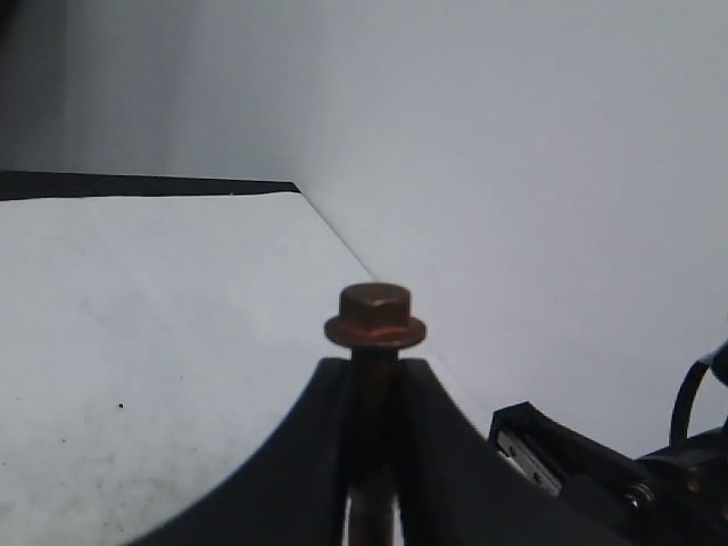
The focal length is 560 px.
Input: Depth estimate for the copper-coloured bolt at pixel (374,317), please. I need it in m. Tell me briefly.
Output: The distance between the lens and the copper-coloured bolt at pixel (374,317) is 0.104 meters.
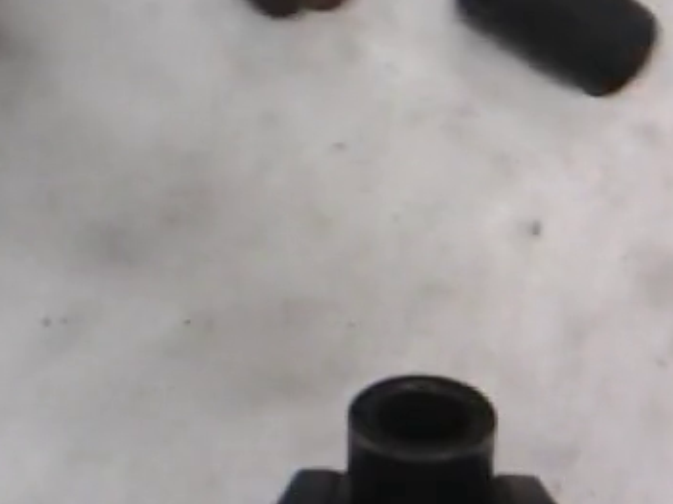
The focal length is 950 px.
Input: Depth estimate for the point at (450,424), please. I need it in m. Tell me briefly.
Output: The distance between the lens and the point at (450,424) is 0.113 meters.
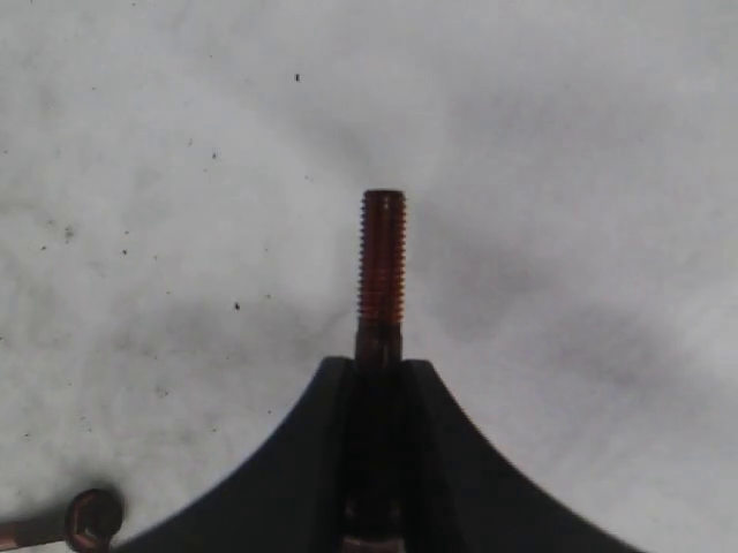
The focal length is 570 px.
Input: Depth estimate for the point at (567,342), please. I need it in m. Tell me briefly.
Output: The distance between the lens and the point at (567,342) is 0.145 meters.
